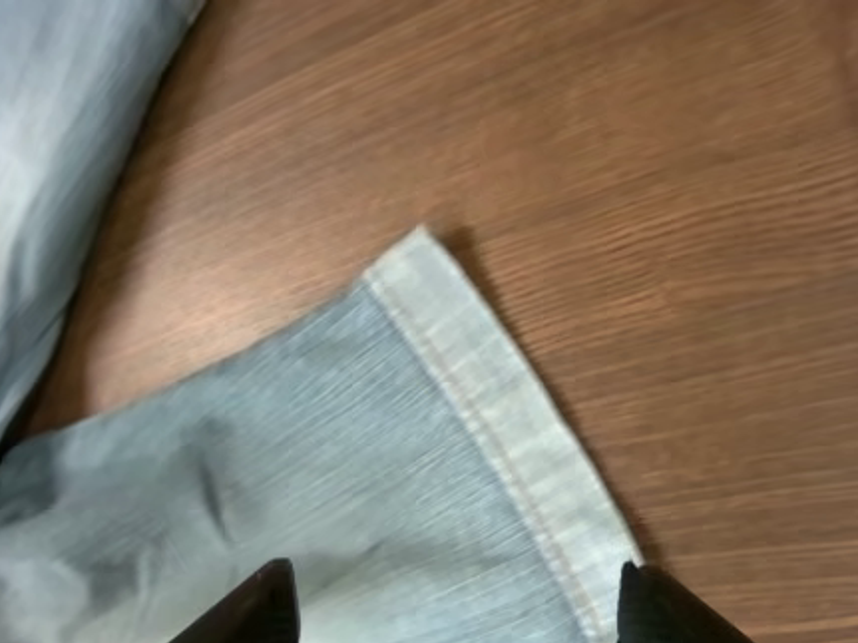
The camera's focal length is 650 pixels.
How much lateral travel brings the tool tip in line with the denim?
About 0.050 m to the left, I think.
Camera distance of the denim?
About 0.285 m.
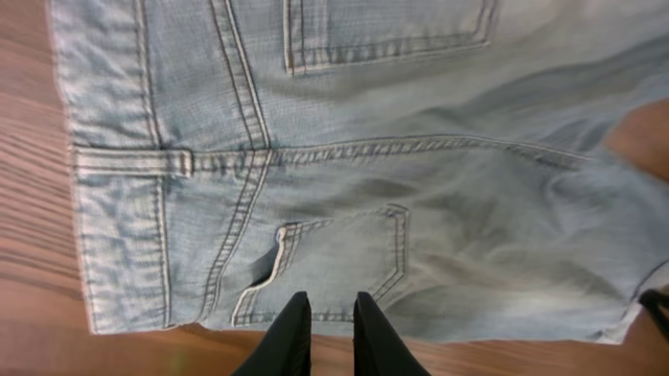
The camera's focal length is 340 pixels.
How much lateral travel brings the tool tip in line with the denim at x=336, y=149?
About 0.001 m to the right, I think.
Camera distance of the denim?
About 0.241 m.
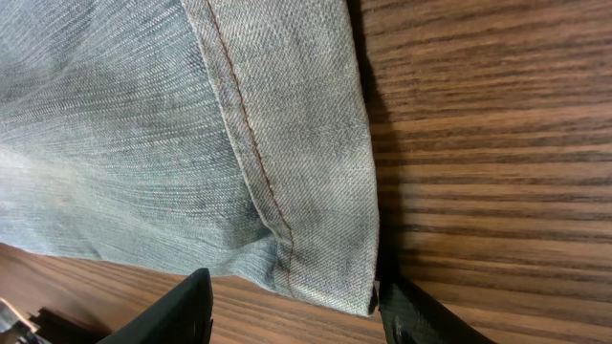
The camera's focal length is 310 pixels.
How much lateral travel brings the tool tip in line with the denim?
About 0.038 m to the left, I think.
Camera distance of the denim?
About 0.102 m.
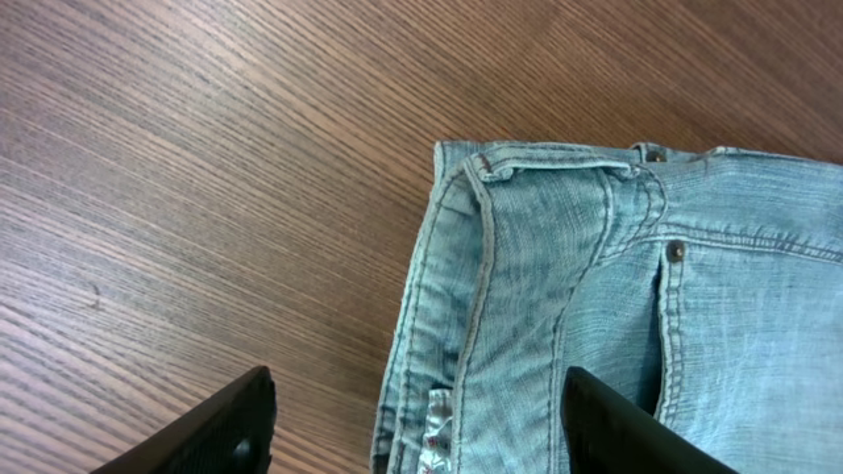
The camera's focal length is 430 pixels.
How much lateral travel brings the tool tip in line with the denim shorts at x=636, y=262?
About 0.097 m to the right, I think.
Camera distance of the denim shorts?
About 0.192 m.
